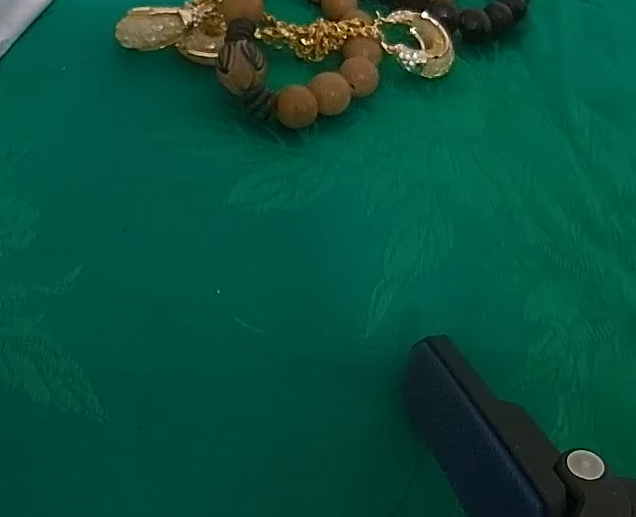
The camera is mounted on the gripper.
Please tell me the depth of the surface at (351, 287) as seen from the camera. Use cm. Just the number. Answer: 12.5
Can you estimate how far the surface at (24, 55) is from the surface at (632, 97)? Use cm. Just the number. Answer: 20.5
How far away from the viewer does the surface at (462, 378) sit? Use cm. Just the number. Answer: 10.0
